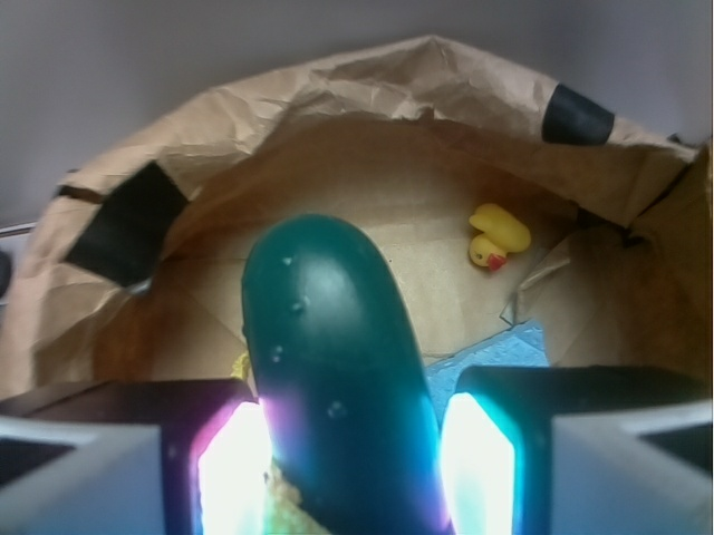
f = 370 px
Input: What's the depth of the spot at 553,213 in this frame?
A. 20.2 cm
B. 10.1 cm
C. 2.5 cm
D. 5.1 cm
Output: A
